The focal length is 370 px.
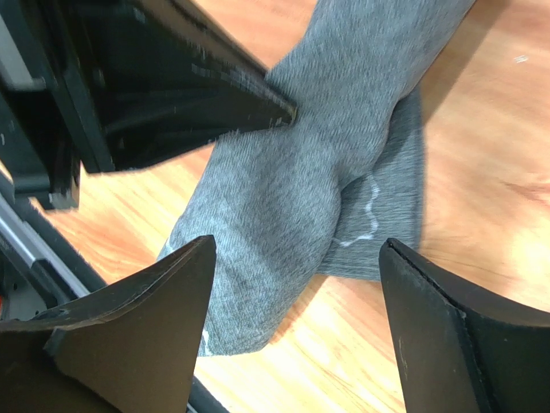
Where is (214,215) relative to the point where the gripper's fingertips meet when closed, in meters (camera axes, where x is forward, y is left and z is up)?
(0.029, 0.037, 0.012)

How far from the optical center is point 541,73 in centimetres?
15.3

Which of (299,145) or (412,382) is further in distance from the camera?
(299,145)

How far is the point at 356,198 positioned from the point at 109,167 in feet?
0.384

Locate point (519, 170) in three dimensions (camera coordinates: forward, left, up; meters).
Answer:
(0.158, -0.109, 0.016)

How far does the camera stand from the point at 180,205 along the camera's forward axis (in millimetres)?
258

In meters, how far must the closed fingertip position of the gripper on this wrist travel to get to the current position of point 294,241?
0.030

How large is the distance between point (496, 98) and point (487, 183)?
0.039 meters

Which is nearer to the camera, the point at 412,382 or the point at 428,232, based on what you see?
the point at 412,382

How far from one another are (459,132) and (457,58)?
36 mm

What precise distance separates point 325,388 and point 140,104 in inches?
6.77

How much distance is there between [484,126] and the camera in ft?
0.540

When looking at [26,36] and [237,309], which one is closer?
[26,36]

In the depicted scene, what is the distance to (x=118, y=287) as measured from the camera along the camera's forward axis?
97 millimetres

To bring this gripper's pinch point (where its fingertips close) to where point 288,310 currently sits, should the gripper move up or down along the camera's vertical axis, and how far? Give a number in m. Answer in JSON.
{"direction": "down", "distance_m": 0.039}

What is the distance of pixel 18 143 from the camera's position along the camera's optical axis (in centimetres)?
10.8

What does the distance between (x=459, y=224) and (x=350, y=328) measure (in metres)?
0.078

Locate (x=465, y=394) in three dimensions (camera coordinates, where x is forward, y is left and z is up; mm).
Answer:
(72, -38, -38)

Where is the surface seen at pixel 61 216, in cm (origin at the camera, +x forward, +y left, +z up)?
(32.8, 18.4, -0.9)

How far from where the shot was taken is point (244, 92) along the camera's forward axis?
145mm

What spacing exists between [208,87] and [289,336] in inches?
5.77

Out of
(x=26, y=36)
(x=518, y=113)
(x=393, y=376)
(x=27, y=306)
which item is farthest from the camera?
(x=27, y=306)

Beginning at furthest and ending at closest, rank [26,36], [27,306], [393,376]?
[27,306] > [393,376] > [26,36]

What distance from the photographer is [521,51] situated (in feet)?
0.516

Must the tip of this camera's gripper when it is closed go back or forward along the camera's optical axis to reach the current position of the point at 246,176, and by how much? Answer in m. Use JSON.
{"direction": "forward", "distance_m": 0.025}

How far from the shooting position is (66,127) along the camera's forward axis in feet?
0.405

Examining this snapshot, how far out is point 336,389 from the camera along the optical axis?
0.657ft
